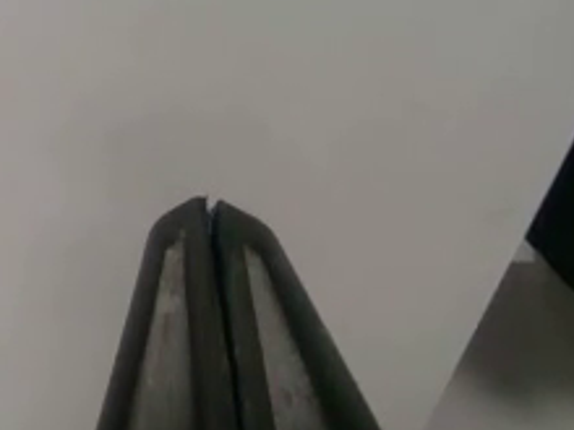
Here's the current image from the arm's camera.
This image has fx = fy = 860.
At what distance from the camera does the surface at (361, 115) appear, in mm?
~383 millimeters
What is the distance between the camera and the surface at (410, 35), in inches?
~14.3 inches
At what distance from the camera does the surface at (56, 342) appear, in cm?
~42.7 centimeters
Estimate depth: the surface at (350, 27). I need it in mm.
~355 millimeters
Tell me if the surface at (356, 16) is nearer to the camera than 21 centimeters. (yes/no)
no
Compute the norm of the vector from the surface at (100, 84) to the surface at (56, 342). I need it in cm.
~15.3 centimeters
